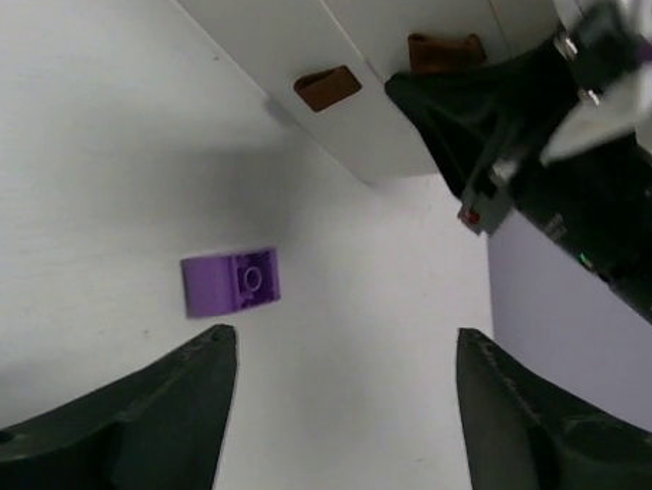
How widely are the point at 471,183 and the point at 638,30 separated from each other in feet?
0.363

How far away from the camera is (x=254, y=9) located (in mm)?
298

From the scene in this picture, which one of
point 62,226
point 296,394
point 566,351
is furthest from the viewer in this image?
point 566,351

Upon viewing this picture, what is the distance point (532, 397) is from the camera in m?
0.092

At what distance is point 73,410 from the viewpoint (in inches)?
3.60

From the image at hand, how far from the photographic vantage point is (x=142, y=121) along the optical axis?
0.285 meters

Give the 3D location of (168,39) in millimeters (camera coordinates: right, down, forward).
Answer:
(-80, -105, 301)

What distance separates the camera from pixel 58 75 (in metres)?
0.250

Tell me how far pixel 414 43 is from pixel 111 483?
258 millimetres

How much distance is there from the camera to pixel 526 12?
256 millimetres

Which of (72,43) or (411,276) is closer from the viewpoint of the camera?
(72,43)

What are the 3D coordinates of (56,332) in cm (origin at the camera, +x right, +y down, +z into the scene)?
(-11.3, 3.7, 24.3)

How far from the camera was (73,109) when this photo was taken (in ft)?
0.837

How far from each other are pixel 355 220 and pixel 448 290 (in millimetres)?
201

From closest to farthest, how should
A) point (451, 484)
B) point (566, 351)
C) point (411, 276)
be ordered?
point (411, 276), point (451, 484), point (566, 351)

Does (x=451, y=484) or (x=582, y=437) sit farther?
(x=451, y=484)

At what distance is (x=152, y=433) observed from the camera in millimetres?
95

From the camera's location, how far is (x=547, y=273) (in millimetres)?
718

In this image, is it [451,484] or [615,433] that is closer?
[615,433]

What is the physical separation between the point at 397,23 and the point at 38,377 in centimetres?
23.1

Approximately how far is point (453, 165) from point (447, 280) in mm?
312

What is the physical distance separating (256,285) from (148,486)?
0.226 metres

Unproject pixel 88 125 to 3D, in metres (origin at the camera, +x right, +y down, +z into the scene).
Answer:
(-0.106, -0.053, 0.261)
